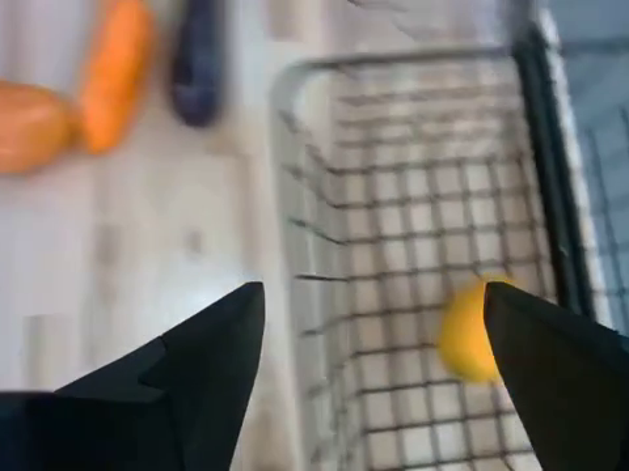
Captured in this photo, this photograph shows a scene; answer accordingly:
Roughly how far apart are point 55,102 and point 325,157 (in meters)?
0.199

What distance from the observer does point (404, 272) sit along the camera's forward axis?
32.9cm

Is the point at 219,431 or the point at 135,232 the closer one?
the point at 219,431

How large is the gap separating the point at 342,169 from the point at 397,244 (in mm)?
74

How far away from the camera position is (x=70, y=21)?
0.361m

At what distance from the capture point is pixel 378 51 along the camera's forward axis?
35.5 centimetres

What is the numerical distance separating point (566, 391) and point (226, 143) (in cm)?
31.3

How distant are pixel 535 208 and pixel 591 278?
68 millimetres

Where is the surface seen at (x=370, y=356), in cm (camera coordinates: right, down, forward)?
(4.3, 9.2, 32.1)

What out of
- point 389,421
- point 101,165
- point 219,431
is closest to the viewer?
point 219,431

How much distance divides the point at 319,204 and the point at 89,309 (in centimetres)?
19.0

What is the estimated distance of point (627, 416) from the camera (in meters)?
0.060

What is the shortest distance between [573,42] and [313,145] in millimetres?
243

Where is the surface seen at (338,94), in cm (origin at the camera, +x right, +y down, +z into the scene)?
(2.1, -11.7, 35.0)

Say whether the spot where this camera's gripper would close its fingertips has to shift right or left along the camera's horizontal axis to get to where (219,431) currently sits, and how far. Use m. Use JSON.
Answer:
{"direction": "left", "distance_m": 0.035}

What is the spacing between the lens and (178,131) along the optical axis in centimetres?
34.7

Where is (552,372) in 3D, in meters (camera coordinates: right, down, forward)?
(0.046, 0.026, 0.078)

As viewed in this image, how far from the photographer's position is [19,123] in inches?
11.81

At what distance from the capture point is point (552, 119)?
0.328 meters

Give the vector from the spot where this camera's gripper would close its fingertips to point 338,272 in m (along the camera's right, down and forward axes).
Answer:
(0.001, 0.011, 0.223)

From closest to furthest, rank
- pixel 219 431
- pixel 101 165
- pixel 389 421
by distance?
pixel 219 431 → pixel 389 421 → pixel 101 165

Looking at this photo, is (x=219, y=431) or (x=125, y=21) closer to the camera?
(x=219, y=431)

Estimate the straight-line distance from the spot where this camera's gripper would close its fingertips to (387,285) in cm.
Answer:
22.4

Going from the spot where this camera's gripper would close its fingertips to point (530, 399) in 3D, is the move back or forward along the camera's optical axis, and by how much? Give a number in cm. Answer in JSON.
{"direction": "back", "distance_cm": 2.2}

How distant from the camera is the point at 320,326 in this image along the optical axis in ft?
1.068

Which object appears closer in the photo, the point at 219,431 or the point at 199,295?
the point at 219,431

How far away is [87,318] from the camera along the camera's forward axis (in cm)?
32.8
